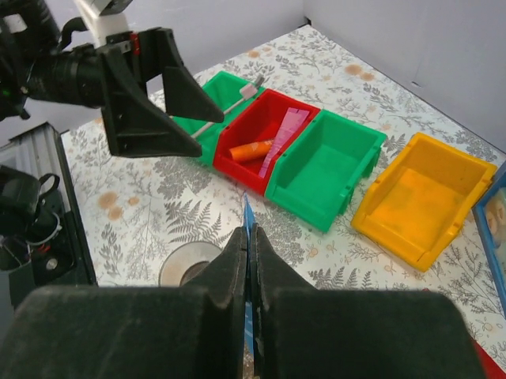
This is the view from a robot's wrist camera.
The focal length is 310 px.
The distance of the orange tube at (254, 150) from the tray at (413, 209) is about 28.5 centimetres.
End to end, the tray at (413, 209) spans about 18.1 centimetres.
